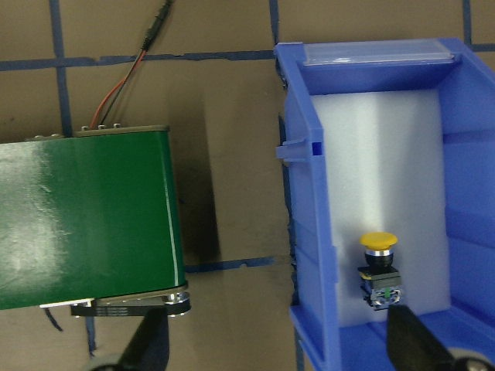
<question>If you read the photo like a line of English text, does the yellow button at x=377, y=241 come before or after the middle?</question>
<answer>After.</answer>
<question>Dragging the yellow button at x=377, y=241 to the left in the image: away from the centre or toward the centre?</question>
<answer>Toward the centre.</answer>
